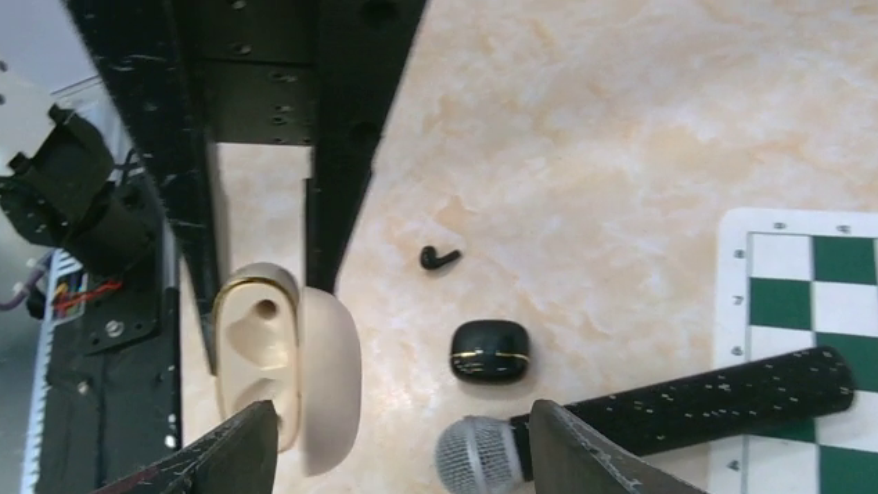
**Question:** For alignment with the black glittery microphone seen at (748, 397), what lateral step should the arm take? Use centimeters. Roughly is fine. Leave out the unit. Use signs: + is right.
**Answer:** 18

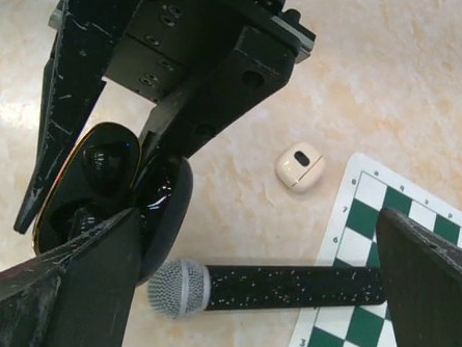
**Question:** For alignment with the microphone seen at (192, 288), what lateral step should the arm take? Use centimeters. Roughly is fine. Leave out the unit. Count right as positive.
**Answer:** -6

